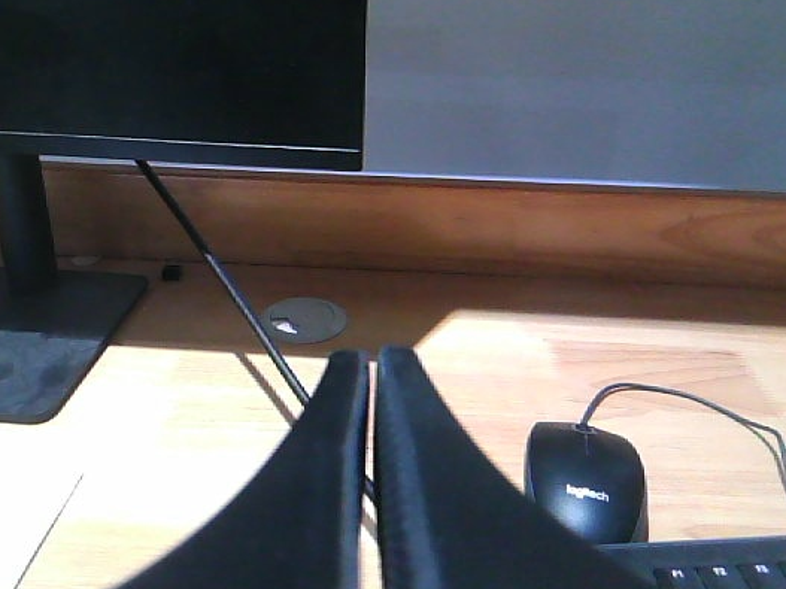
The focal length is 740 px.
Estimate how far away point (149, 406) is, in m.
0.471
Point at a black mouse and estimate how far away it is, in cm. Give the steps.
Pixel: (583, 470)
Opposite edges: (525, 483), (645, 483)
Size in pixels = 645 - 525 = 120 px
Real size: about 6.0 cm
Depth = focal length * real size / size in pixels = 740 * 6.0 / 120 = 37.0 cm
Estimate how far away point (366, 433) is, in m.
0.095
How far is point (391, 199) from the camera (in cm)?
62.5
